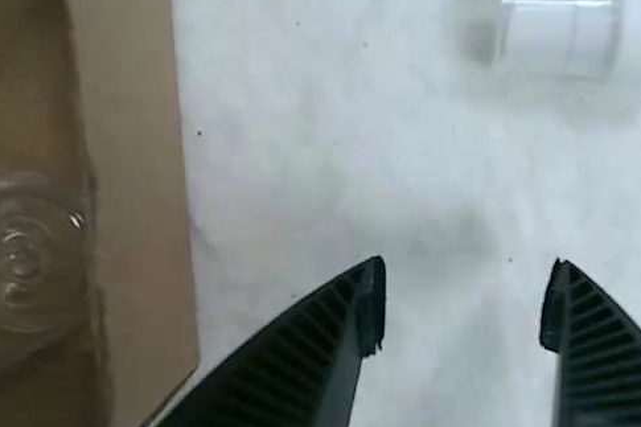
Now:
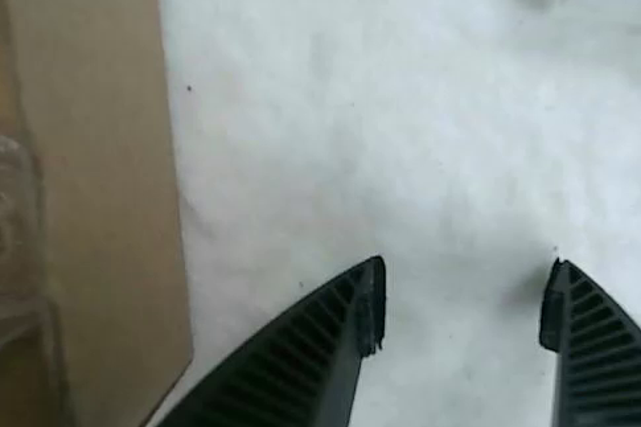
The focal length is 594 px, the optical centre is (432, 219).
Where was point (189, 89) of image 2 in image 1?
[199, 133]
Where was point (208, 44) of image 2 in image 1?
[216, 96]
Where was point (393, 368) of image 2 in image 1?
[376, 370]
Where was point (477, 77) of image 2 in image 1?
[439, 118]
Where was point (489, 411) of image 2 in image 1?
[460, 408]
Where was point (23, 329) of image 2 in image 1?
[49, 342]
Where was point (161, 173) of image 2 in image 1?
[177, 201]
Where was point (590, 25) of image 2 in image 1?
[528, 76]
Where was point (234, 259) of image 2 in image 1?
[235, 277]
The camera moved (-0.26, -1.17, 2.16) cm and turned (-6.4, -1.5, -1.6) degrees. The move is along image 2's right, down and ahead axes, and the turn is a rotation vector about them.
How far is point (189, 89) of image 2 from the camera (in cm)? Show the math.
Match in image 1: (199, 133)
Lens distortion: small
With the camera's turn undone = (199, 133) rotated by (6.4, 1.5, 1.6) degrees = (215, 59)
Shift in y = 59 - 89 = -30 px
Pixels from centre = 59 - 219 = -160 px
Depth = (focal length * move down - pixels from centre * move ahead) / shift = (594 * (-1.17) - (-160) * 2.16) / (-30) = (-694.98 - (-345.6)) / (-30) = -349.38 / (-30) = 11.6 cm
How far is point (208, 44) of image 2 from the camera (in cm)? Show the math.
Match in image 1: (216, 96)
Lens distortion: small
With the camera's turn undone = (216, 96) rotated by (6.4, 1.5, 1.6) degrees = (232, 20)
Shift in x = 232 - 208 = 24 px
Pixels from centre = 232 - 432 = -200 px
Depth = (focal length * move right - pixels from centre * move ahead) / shift = (594 * (-0.26) - (-200) * 2.16) / 24 = (-154.44 - (-432)) / 24 = 277.56 / 24 = 11.6 cm
